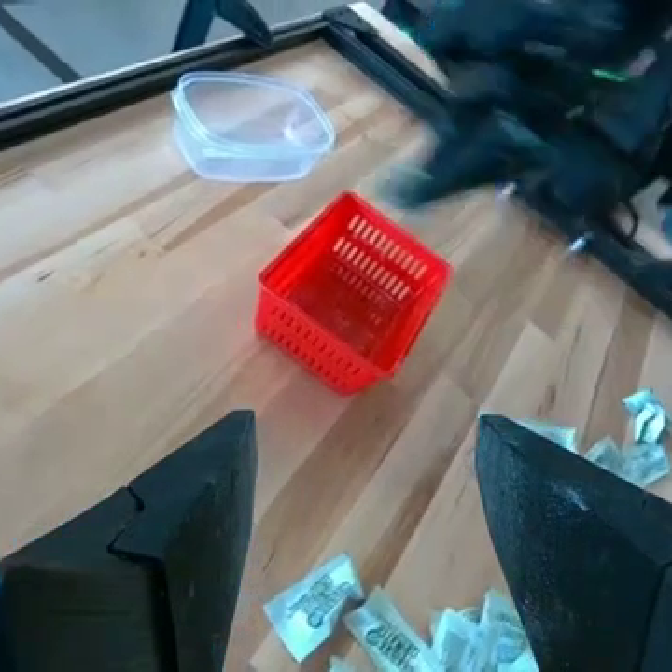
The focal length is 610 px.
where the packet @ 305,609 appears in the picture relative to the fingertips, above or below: below
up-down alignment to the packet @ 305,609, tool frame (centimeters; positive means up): -20.4
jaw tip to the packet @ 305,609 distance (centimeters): 26.8
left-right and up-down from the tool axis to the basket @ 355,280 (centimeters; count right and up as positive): 1.9, -7.3
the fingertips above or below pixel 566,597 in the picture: above
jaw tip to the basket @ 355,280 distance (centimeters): 41.9
